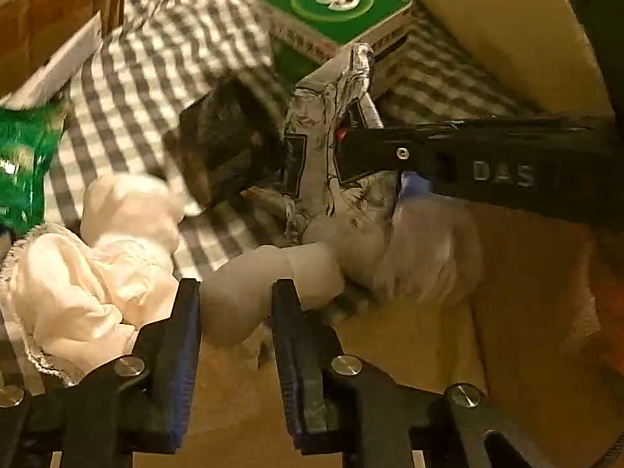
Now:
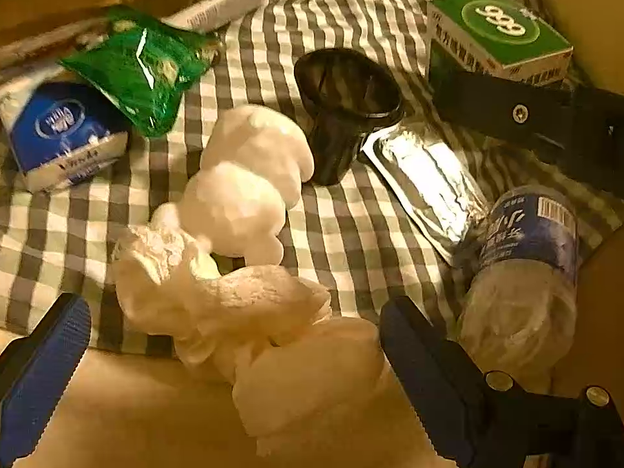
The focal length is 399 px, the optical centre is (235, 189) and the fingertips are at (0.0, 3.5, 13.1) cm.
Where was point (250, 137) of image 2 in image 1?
[118, 207]
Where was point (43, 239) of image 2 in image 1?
out of view
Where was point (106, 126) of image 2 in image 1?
out of view
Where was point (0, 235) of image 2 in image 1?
out of view
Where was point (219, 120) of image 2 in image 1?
[86, 191]
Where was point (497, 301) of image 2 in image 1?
[401, 241]
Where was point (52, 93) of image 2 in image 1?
out of view
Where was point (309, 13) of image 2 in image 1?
[144, 39]
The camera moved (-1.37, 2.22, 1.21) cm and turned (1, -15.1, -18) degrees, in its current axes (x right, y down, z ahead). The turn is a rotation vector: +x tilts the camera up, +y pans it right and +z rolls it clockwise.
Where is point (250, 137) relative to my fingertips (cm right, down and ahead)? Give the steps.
Same point in image 1: (118, 207)
Lens distortion: small
With the camera's turn undone = (118, 207) rotated by (-1, 15.1, 18) degrees = (224, 194)
Parallax in y = 194 - 137 = 57 px
Pixels from centre = 194 - 189 = 5 px
Depth = (focal length * move down - pixels from centre * move ahead) / parallax = (399 * 2.22 - 5 * 1.21) / 57 = (885.78 - 6.05) / 57 = 879.73 / 57 = 15.4 cm
Right of the camera = (x - centre x) * depth / focal length = (250 - 235) * 15.4 / 399 = 0.6 cm
Down from the camera = (y - centre y) * depth / focal length = (137 - 189) * 15.4 / 399 = -2.0 cm
Offset = (right, down, depth) - fingertips = (0.6, -2.0, 15.4) - (0.0, 3.5, 13.1) = (0.6, -5.5, 2.3) cm
Between the fingers? no
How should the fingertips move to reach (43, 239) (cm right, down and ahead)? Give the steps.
Same point in image 1: out of view, so can't triangulate
Estimated depth ~ 15.4 cm
Right of the camera ~ -8.1 cm
Down from the camera ~ 2.1 cm
Offset = (right, down, depth) - fingertips = (-8.1, 2.1, 15.4) - (0.0, 3.5, 13.1) = (-8.1, -1.4, 2.3) cm
Between the fingers? no
